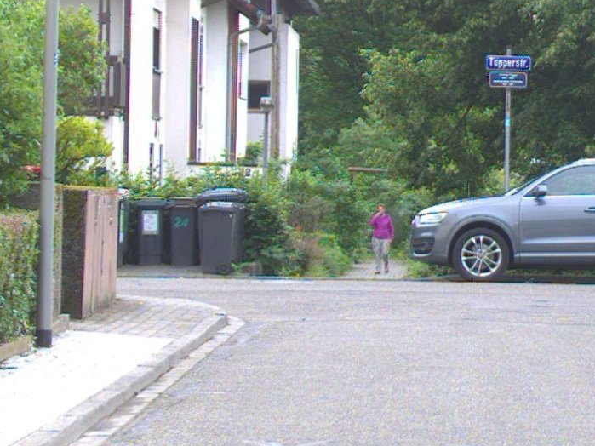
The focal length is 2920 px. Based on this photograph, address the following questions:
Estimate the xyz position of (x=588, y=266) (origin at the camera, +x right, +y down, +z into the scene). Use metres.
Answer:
(3.61, 0.54, 36.03)

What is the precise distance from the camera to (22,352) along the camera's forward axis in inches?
771

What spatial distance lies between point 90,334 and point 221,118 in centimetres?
4224

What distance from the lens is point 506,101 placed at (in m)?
44.1

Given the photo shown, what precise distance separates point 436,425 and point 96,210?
8802 mm

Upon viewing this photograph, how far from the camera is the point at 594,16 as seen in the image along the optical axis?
127 ft

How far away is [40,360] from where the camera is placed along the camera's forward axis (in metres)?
19.9

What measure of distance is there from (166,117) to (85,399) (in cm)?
4031

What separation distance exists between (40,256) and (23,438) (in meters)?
5.69

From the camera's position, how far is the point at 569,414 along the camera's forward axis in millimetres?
17025

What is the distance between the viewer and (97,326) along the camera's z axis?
78.1 feet

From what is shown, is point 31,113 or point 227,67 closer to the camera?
point 31,113

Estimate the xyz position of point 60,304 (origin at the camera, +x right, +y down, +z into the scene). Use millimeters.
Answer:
(-1721, 585, 21310)

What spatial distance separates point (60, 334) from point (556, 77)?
2333cm

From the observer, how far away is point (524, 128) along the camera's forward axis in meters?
44.8

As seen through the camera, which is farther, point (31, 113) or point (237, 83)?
point (237, 83)

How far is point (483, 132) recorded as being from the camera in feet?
148

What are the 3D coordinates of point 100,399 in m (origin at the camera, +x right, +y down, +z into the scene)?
(-1.17, 1.04, 17.41)

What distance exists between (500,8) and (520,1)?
30.4 inches

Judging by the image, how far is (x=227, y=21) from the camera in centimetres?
7335
